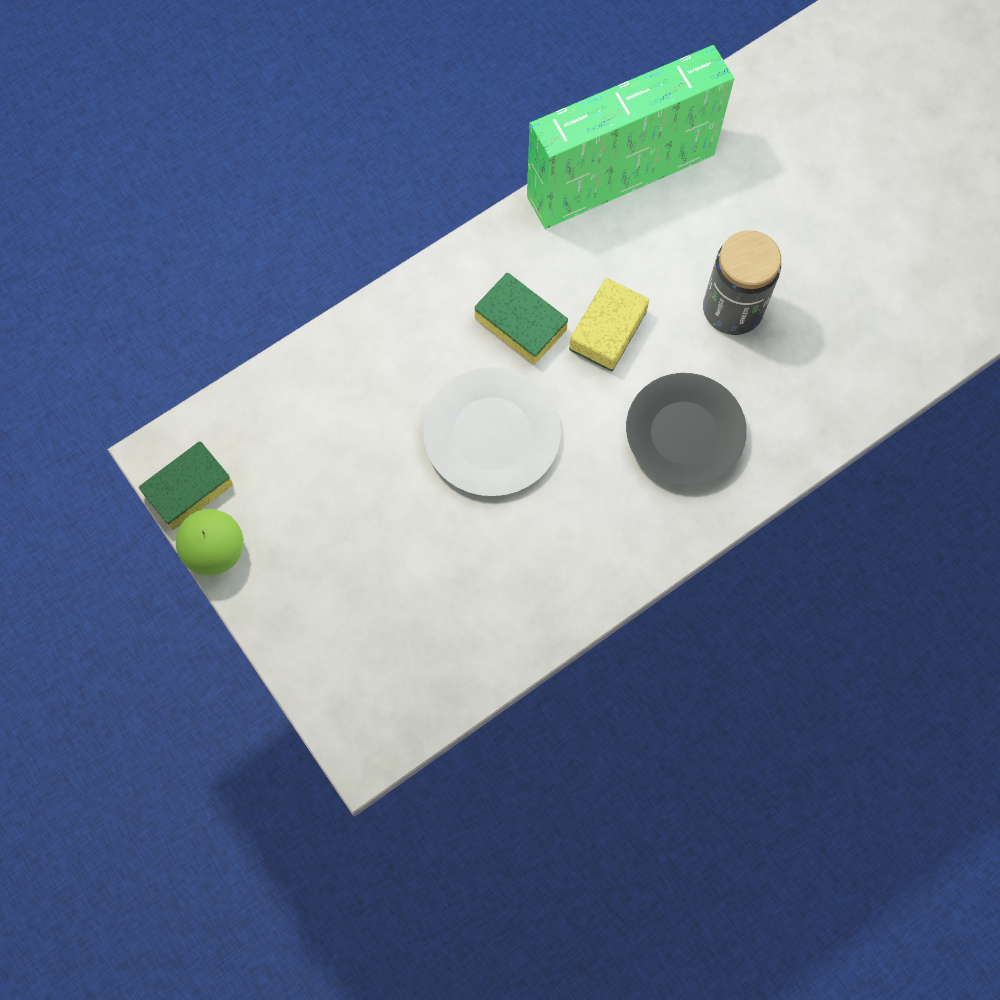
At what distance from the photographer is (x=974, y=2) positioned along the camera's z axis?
2120mm

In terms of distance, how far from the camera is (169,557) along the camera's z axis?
2754mm

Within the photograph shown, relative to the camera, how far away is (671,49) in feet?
10.186

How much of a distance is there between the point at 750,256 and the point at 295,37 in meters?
1.633

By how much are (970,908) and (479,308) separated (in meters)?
1.430

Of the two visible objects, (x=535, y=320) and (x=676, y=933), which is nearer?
(x=535, y=320)

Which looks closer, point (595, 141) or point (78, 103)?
point (595, 141)

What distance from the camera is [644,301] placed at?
75.88 inches

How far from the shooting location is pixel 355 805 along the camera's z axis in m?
1.762

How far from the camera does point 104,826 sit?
8.530 ft

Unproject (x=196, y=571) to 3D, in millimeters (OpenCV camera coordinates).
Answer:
(-374, 88, 1806)

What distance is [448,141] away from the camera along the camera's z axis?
303.4 cm

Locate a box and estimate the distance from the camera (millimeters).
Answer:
(627, 136), 1872 millimeters

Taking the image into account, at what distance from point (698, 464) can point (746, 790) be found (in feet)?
3.088

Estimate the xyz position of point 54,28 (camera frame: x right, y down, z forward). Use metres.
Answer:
(-0.946, -1.002, 3.118)

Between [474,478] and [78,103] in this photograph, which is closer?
[474,478]

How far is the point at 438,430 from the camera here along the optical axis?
1.900 m

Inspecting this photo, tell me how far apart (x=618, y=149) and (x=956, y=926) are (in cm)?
150.5
